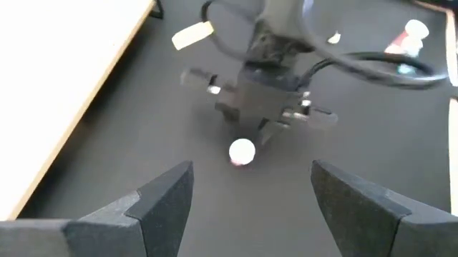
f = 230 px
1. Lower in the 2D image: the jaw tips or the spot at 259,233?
The spot at 259,233.
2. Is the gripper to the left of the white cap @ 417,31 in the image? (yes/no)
Yes.
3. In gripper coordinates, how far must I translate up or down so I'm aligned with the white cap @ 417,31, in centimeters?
7.9 up
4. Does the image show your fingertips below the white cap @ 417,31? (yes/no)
Yes.
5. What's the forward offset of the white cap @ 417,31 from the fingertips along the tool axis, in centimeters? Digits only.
28.5
